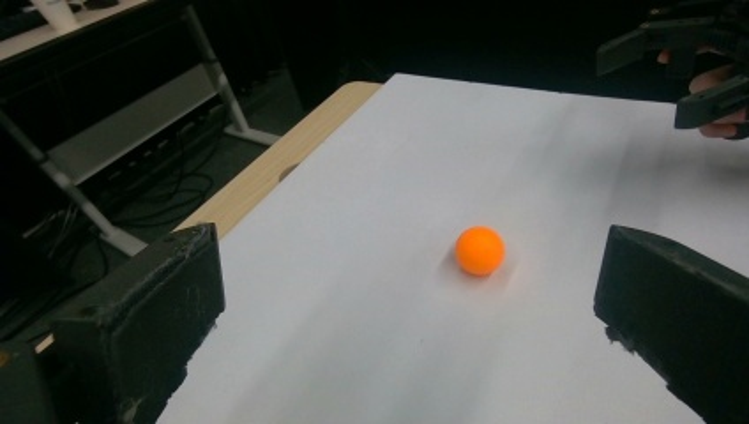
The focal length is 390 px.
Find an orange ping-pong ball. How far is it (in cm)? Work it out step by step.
Pixel: (479, 244)
Edges: (454, 250), (504, 250)
Size in the image = 504 - 454 = 50 px
True size ≈ 3.9 cm
Distance = focal length × true size / size in the image = 390 × 3.9 / 50 = 30.4 cm
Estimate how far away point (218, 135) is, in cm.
195.9
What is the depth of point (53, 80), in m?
1.336
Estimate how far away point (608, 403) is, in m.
0.246
